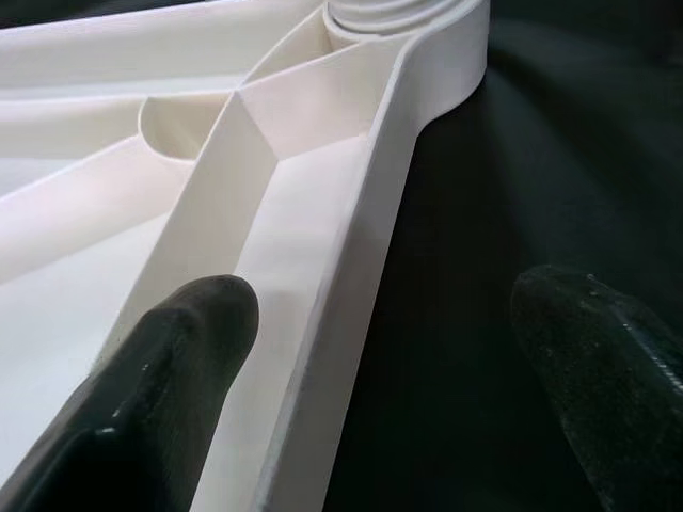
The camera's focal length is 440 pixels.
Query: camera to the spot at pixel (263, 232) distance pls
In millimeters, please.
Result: approx. 162 millimeters
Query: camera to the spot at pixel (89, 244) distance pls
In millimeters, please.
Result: approx. 208 millimeters
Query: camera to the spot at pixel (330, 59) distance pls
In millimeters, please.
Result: approx. 151 millimeters
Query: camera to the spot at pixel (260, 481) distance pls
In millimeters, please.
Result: approx. 71 millimeters
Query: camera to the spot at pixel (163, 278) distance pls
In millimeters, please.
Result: approx. 125 millimeters
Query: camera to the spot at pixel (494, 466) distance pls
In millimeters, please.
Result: approx. 95 millimeters
